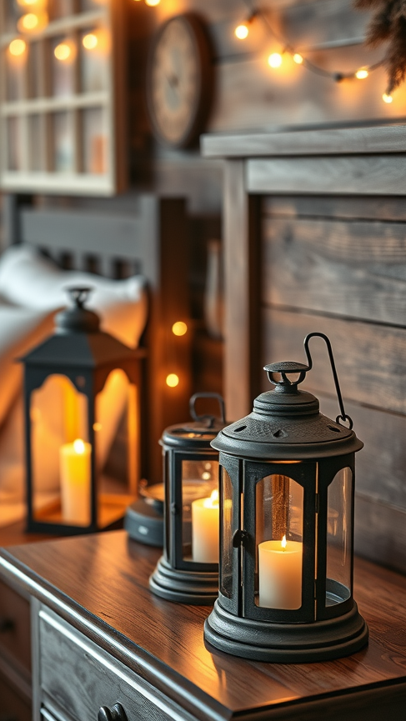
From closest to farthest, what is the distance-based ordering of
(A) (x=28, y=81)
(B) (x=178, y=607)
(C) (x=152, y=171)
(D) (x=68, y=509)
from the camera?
(B) (x=178, y=607) < (D) (x=68, y=509) < (C) (x=152, y=171) < (A) (x=28, y=81)

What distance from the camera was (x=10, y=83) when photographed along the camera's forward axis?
127 inches

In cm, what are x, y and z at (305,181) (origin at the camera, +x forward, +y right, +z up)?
(167, 17, 30)

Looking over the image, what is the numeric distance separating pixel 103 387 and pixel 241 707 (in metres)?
1.03

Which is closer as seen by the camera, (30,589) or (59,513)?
(30,589)

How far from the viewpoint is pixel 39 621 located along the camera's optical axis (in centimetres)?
159

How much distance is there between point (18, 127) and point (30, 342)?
1.16 metres

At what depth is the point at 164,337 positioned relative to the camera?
7.81ft

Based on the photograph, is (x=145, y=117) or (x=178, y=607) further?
(x=145, y=117)

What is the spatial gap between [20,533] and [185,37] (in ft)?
3.85

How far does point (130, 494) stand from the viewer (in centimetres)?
226

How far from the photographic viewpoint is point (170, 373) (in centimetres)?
238

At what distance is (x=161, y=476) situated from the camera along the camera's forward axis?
2418 millimetres

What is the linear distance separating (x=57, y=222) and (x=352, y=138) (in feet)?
5.19

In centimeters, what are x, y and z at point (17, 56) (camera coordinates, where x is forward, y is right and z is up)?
(315, -59, 96)

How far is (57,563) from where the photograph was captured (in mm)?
1583

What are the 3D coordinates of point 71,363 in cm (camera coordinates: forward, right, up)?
(198, -26, 0)

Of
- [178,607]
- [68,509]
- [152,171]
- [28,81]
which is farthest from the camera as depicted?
[28,81]

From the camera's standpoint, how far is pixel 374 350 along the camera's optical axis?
157cm

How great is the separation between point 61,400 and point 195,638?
1.10 meters

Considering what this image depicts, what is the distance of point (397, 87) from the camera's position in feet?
5.27

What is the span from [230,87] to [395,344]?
0.91 meters
